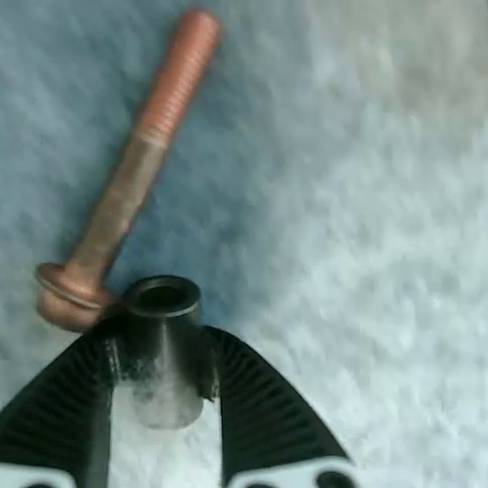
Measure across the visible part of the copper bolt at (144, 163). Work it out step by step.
Physical size ≈ 8.0 cm
Endpoints: (53, 322), (219, 35)
Size in the image = √((219 - 53)² + (322 - 35)²) = 332 px
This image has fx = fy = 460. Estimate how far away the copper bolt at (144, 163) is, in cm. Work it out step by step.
Distance from the camera = focal length · physical size / size in the image = 460 · 8.0 / 332 = 11.1 cm
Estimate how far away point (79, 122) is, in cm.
10.7
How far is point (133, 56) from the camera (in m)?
0.104
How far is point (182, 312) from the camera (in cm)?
9.9
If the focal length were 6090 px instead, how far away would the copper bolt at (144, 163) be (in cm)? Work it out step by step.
Distance from the camera = focal length · physical size / size in the image = 6090 · 8.0 / 332 = 146.7 cm
